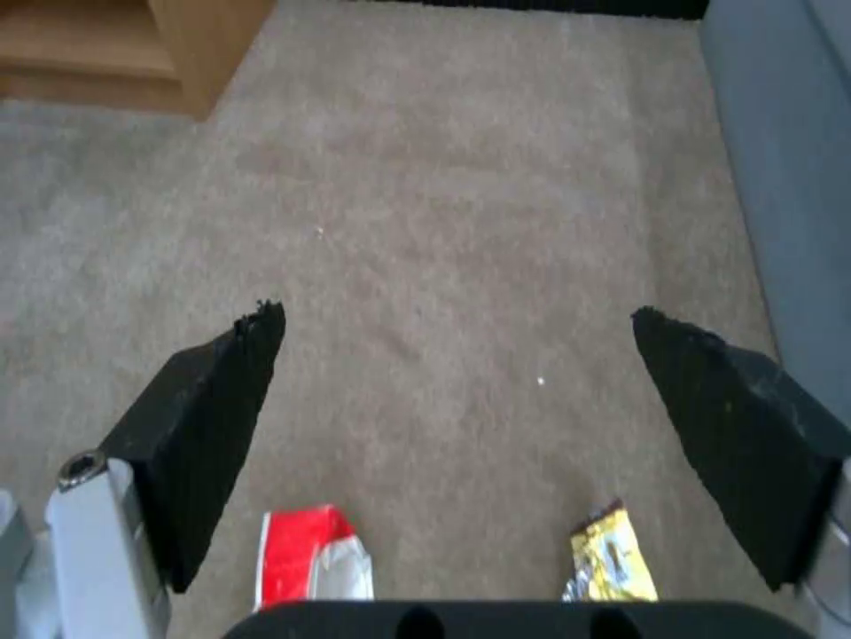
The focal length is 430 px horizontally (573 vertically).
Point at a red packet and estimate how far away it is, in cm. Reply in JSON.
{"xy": [310, 568], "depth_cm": 33.0}
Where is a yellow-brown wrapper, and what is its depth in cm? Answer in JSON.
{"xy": [610, 558], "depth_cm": 35.1}
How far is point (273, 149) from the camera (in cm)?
66.0
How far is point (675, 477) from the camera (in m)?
0.411
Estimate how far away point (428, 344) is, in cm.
48.8
